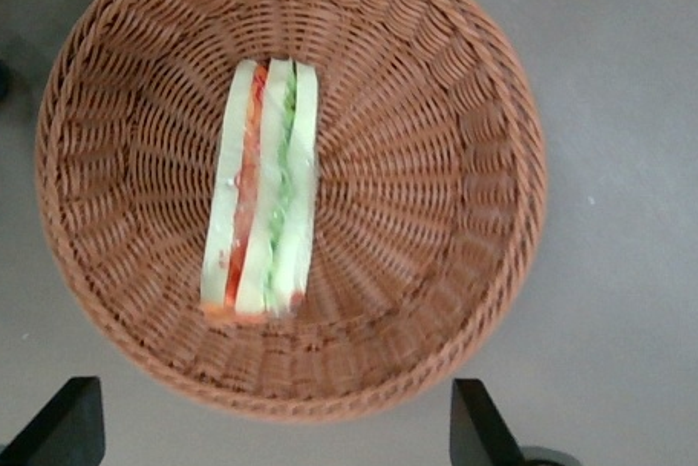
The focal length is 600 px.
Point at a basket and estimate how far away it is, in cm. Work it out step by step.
Position in the image: (446, 129)
Opposite edges: (37, 169), (545, 169)
Apparent size = 545 − 37 = 508 px
Actual size ≈ 29.3 cm
Distance = focal length × actual size ÷ apparent size = 600 × 29.3 ÷ 508 = 34.6 cm
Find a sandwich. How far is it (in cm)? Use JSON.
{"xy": [265, 190], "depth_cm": 30.5}
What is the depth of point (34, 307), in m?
0.431
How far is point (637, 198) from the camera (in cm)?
37.5
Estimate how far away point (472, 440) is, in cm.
12.3
